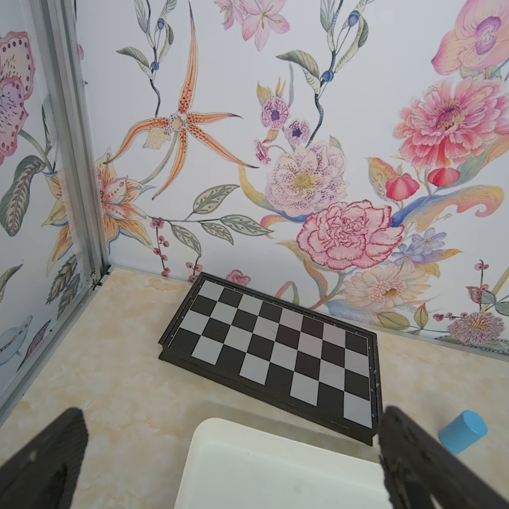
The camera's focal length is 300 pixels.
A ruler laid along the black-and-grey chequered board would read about 31.0 centimeters.
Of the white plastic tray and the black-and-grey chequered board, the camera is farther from the black-and-grey chequered board.
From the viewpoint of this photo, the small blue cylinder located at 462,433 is 38.6 centimeters away.
